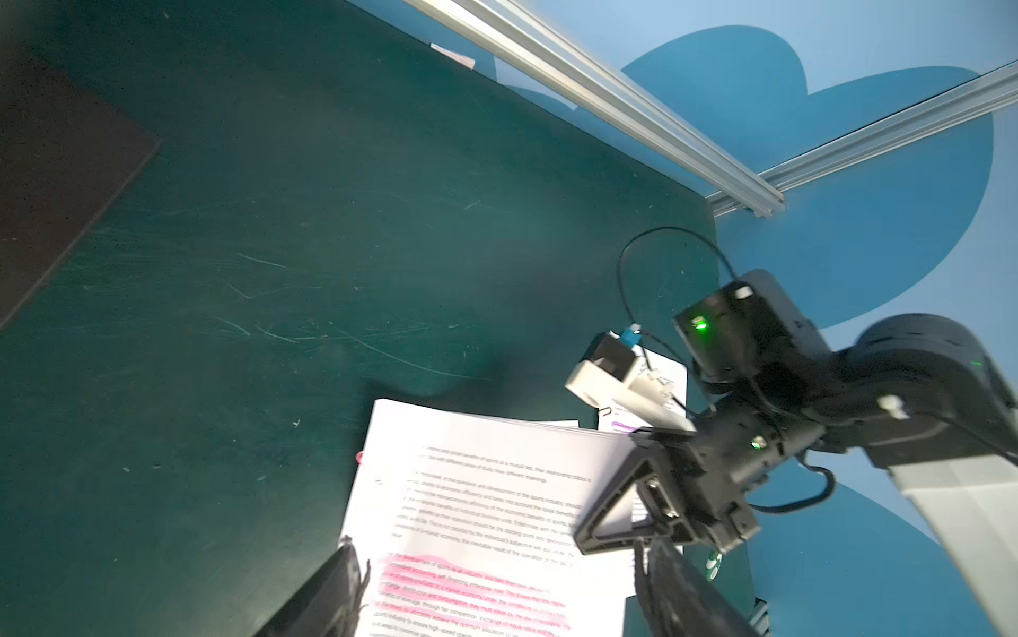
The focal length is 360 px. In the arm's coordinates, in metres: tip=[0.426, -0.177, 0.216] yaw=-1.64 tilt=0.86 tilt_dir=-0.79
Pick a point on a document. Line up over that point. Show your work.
Document: pixel (472, 494)
Going straight down, the gripper lands at: (331, 457)
Error right in the image ≈ 0.082 m
Error up in the image ≈ -0.025 m
Image right, in the arm's axes = (cos(yaw), sin(yaw)) = (cos(-1.64), sin(-1.64)) = (-0.069, -0.998)
Image up, in the arm's axes = (-sin(yaw), cos(yaw)) = (0.998, -0.069)
Move = error right · image right + error up · image up = 0.082 · (-0.069, -0.998) + (-0.025) · (0.998, -0.069) = (-0.031, -0.080) m
New position = tip + move = (0.426, -0.177) + (-0.031, -0.080) = (0.395, -0.257) m
Length of the move = √((-0.031)² + (-0.080)²) = 0.086 m
Lined up already (within 0.02 m)? 0.086 ≥ 0.02, so no
